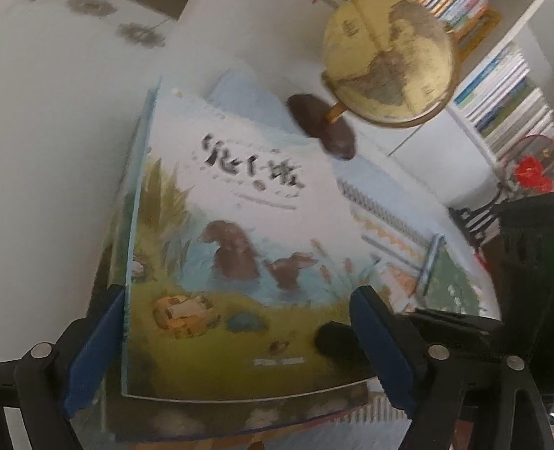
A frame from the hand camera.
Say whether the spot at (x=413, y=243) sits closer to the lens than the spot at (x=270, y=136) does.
No
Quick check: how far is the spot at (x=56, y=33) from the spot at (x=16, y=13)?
0.091 m
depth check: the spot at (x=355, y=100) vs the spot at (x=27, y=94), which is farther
The spot at (x=355, y=100)
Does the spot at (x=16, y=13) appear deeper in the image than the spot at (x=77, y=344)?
Yes
